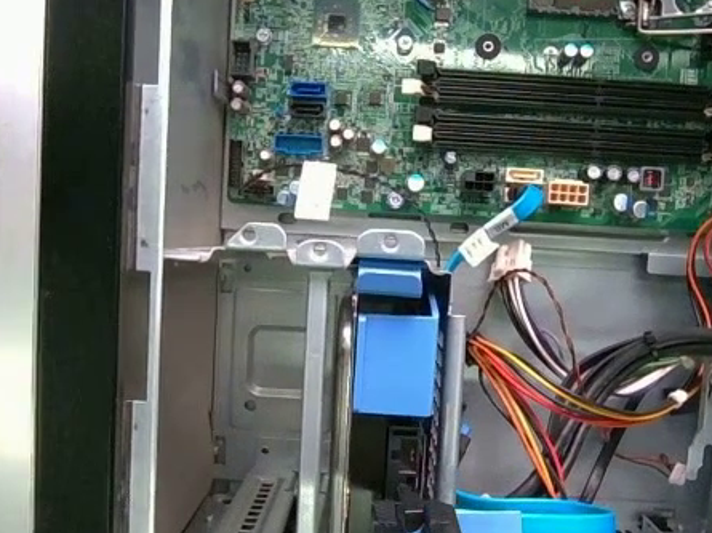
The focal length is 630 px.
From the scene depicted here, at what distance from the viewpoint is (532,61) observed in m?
0.297

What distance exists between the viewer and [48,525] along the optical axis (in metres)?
0.152

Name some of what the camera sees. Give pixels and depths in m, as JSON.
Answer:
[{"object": "disk", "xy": [396, 354], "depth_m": 0.164}]

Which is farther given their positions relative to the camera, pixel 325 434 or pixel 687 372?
pixel 687 372

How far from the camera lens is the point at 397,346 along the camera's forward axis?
164 mm

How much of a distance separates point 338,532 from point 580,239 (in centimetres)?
20.0

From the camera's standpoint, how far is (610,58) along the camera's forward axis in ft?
0.970

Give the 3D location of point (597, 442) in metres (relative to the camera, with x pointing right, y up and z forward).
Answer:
(0.123, -0.089, 0.315)

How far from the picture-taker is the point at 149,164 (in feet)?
0.505

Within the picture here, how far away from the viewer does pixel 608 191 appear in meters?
0.297

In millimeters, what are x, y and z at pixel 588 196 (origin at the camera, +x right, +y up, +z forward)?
(107, 32, 288)

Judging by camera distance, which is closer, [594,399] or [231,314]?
[594,399]

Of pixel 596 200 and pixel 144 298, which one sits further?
pixel 596 200

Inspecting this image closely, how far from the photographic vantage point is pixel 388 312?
166mm

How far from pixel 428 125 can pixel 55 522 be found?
0.208 meters

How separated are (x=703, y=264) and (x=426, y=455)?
0.653 ft

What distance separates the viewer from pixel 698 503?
31.2 cm

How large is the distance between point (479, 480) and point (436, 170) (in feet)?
0.517
